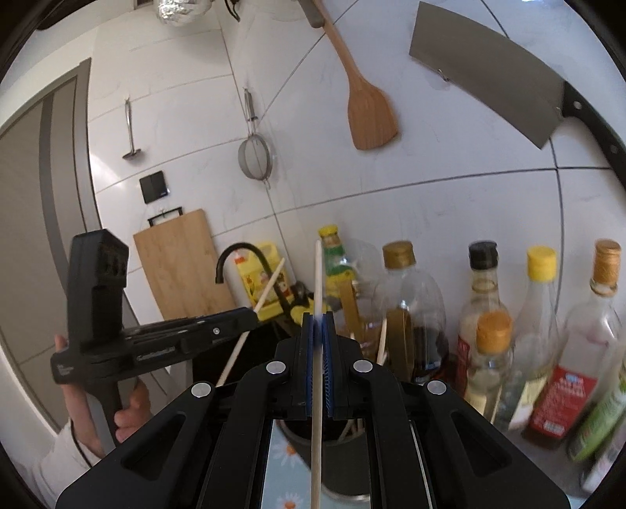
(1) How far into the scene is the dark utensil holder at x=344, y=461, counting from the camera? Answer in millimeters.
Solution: 154 mm
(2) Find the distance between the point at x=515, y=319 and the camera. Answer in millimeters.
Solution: 208 mm
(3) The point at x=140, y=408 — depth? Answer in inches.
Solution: 4.9 in
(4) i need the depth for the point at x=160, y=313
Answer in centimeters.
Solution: 66.2 cm
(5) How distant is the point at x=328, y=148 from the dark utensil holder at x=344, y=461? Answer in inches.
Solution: 18.3 in
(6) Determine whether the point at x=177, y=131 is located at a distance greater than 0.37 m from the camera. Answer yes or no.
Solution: yes
